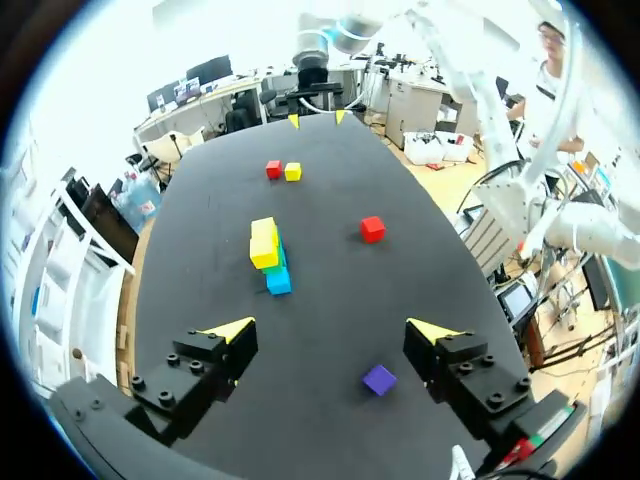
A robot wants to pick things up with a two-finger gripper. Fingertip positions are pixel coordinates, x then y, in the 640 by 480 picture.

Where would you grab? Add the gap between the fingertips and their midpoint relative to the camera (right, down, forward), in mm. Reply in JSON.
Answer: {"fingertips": [[362, 393], [390, 366]], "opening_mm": 52, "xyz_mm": [61, 177, 229]}

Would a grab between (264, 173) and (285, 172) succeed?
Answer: Yes

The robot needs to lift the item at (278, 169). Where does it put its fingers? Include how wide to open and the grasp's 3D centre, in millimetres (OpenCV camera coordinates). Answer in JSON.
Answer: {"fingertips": [[265, 173], [285, 172]], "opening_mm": 52, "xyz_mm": [-133, -174, 480]}

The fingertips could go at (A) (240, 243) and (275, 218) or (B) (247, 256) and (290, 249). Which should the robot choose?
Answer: B

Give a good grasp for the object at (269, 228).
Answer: [[247, 257], [289, 245]]

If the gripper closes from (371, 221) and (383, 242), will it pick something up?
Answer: Yes

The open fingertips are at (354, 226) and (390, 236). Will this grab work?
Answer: Yes

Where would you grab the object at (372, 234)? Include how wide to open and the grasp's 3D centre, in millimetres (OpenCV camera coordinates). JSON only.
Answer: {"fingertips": [[357, 238], [386, 230]], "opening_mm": 56, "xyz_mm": [75, -18, 366]}

